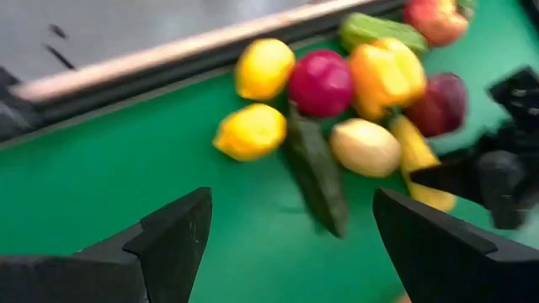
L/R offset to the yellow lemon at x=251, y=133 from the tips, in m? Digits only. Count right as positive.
-0.029
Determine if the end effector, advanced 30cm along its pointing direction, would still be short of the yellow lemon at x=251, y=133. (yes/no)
No
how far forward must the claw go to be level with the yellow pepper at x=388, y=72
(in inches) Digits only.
7.5
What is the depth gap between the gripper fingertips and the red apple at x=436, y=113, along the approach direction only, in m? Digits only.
0.211
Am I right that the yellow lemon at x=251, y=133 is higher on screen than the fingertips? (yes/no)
Yes
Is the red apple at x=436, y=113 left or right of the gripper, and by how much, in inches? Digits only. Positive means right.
7.0
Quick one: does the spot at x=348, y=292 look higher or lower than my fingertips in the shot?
Lower
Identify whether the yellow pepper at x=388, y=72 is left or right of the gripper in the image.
right
